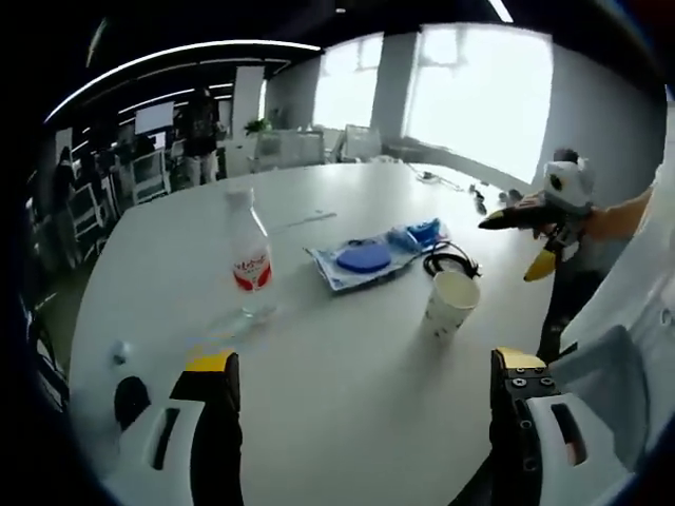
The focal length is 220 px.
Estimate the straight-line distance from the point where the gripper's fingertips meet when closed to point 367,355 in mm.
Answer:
156

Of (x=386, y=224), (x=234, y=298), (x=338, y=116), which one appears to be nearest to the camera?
(x=234, y=298)

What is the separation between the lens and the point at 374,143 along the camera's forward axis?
2191 mm

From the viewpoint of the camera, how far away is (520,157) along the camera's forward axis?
1622 mm

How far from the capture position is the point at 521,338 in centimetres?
29.2

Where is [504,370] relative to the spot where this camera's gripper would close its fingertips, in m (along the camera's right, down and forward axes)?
(0.070, 0.001, -0.046)

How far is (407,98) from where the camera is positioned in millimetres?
2253

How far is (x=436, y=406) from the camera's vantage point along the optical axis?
20.6cm

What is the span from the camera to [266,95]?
441.5 centimetres

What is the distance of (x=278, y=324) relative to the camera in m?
0.284

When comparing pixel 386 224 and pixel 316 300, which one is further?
pixel 386 224

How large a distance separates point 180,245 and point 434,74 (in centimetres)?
297.5

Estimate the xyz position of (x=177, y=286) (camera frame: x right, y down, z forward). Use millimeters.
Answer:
(-323, 48, 302)

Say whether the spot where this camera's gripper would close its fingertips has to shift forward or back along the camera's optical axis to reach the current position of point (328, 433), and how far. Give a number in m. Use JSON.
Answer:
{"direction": "forward", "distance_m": 0.050}

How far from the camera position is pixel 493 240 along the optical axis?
600mm

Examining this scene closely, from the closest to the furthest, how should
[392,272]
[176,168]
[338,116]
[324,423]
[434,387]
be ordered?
[324,423] < [434,387] < [392,272] < [176,168] < [338,116]

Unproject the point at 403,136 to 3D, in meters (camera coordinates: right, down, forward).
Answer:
(0.586, -1.599, 2.558)

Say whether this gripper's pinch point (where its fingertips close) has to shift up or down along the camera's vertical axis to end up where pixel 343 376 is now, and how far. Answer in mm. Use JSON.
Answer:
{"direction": "down", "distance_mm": 85}

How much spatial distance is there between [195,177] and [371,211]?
2.471 metres

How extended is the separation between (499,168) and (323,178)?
1967mm

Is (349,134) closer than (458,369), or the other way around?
(458,369)

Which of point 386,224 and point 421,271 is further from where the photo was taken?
point 386,224

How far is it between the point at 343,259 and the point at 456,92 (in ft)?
8.616

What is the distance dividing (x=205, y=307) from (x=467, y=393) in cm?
38.9

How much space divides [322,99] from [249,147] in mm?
2212

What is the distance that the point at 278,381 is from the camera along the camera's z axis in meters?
0.217

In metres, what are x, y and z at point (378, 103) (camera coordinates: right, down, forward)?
(0.279, -2.199, 2.600)
